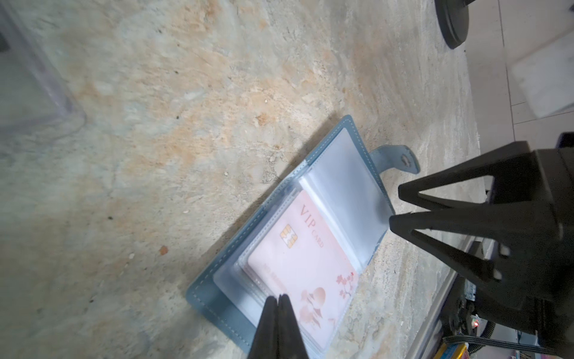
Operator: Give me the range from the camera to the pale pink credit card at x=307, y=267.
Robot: 12.5cm.
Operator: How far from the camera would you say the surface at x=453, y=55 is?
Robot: 36.4cm.
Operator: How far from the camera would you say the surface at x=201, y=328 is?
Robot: 10.2cm.
